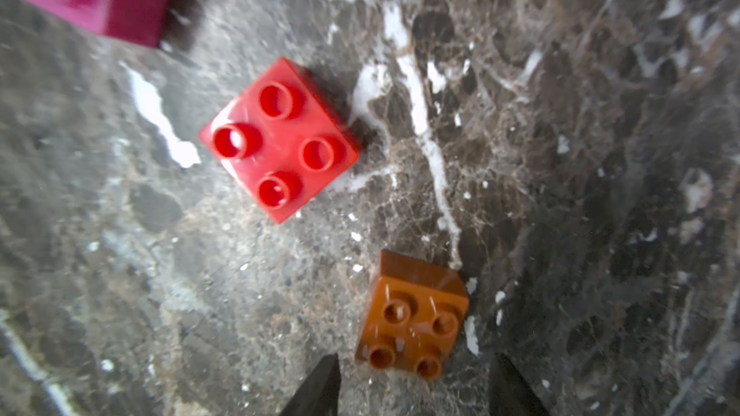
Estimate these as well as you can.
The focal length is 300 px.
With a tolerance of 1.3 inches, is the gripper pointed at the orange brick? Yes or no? yes
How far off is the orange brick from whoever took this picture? 4 inches
